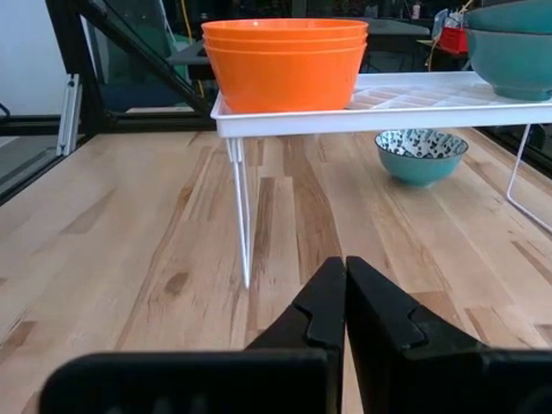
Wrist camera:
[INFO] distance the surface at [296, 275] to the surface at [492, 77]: 24.3 cm
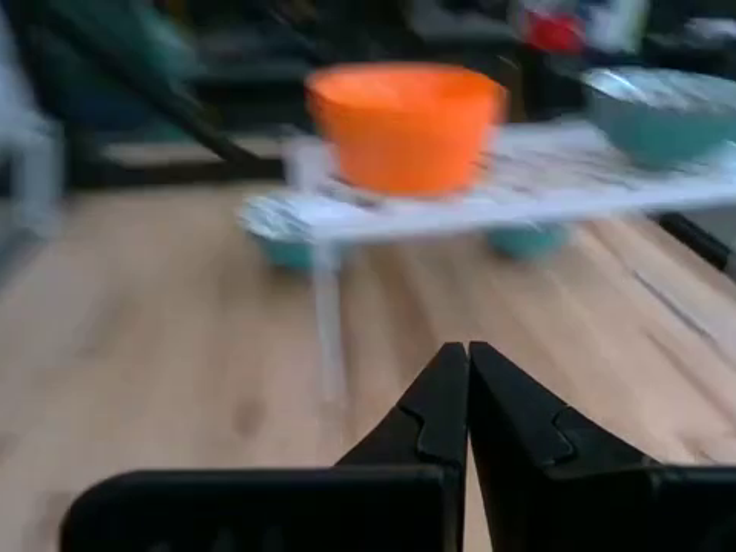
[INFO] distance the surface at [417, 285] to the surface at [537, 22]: 223.7 cm
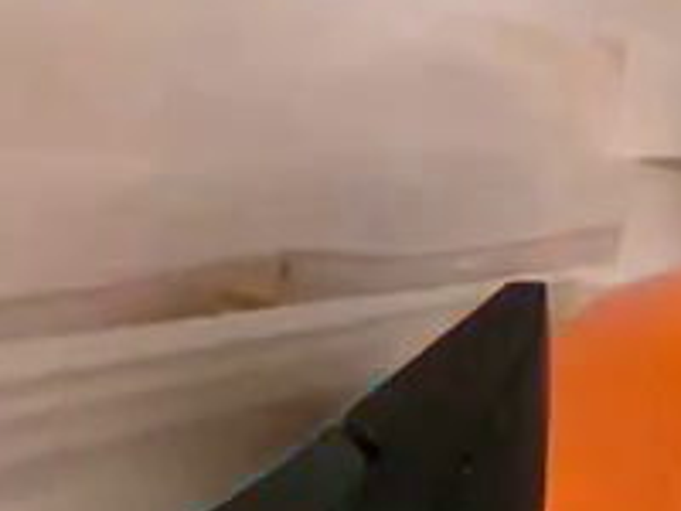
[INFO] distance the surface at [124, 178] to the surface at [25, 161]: 2.5 cm
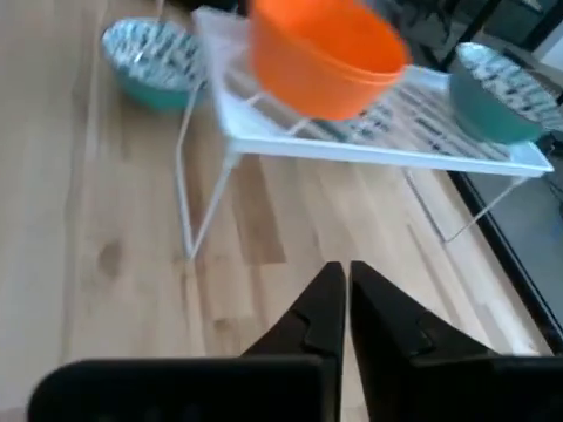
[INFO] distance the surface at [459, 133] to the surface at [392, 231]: 15.0 cm
